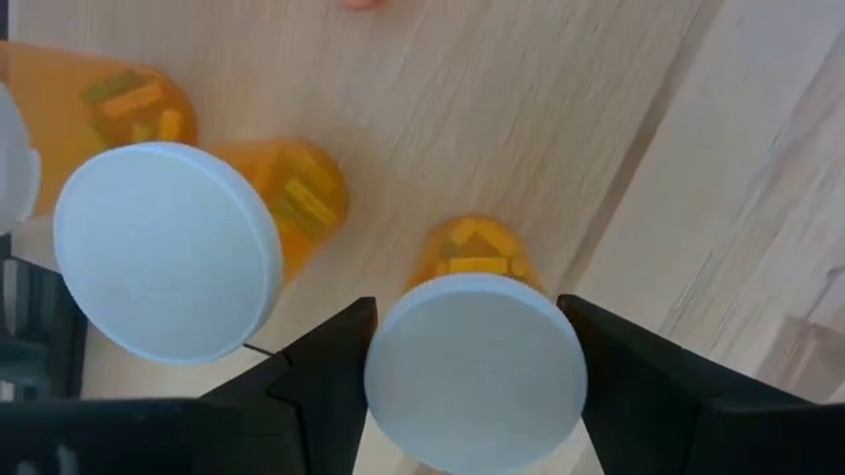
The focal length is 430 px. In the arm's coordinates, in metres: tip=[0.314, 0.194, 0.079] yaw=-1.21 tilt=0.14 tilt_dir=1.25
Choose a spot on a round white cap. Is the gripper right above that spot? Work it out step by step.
Round white cap: at (477, 374)
Where the gripper would land: (466, 316)
Error right in the image ≈ 0.002 m
Error up in the image ≈ 0.000 m
Image right, in the arm's axes = (cos(yaw), sin(yaw)) = (cos(-1.21), sin(-1.21)) = (0.353, -0.936)
Image up, in the arm's axes = (-sin(yaw), cos(yaw)) = (0.936, 0.353)
Move = error right · image right + error up · image up = 0.002 · (0.353, -0.936) + 0.000 · (0.936, 0.353) = (0.001, -0.002) m
New position = tip + move = (0.314, 0.194) + (0.001, -0.002) = (0.315, 0.192) m
Length of the move = √(0.001² + (-0.002)²) = 0.002 m
Lined up (within 0.02 m)? 0.002 < 0.02, so yes
